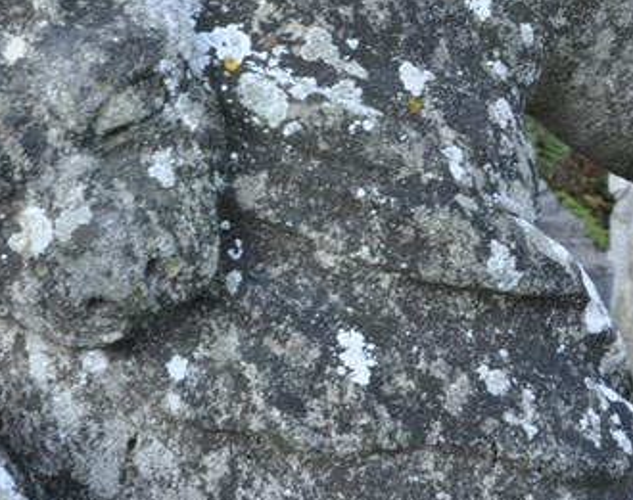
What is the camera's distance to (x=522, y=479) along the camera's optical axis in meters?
1.42

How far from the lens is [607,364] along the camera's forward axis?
1.52m

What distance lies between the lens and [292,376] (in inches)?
54.4

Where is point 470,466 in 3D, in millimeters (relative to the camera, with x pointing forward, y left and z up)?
(1417, -108, -152)

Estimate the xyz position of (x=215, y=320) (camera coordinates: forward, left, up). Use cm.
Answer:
(139, 7, -5)

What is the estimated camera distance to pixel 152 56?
1342 millimetres

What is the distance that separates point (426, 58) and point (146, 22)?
0.25 metres

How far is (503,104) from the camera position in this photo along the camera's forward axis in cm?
153

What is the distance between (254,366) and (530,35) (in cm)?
38

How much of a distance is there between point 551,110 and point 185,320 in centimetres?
44

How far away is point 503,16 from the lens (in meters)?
1.55

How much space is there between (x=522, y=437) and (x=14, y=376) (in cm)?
36

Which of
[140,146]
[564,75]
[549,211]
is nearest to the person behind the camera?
[140,146]

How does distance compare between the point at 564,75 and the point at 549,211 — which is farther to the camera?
the point at 549,211

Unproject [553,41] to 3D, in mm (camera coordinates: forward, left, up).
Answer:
(1593, -188, 167)

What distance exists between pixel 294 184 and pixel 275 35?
0.12 meters

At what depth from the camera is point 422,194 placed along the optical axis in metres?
1.44

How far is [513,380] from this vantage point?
1.43 meters

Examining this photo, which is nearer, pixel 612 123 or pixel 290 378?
pixel 290 378

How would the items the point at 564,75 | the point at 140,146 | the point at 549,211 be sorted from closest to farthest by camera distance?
the point at 140,146 → the point at 564,75 → the point at 549,211

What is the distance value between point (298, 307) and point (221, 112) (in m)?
0.15

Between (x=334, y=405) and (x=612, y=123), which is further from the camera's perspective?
(x=612, y=123)

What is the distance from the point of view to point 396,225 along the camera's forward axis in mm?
1417
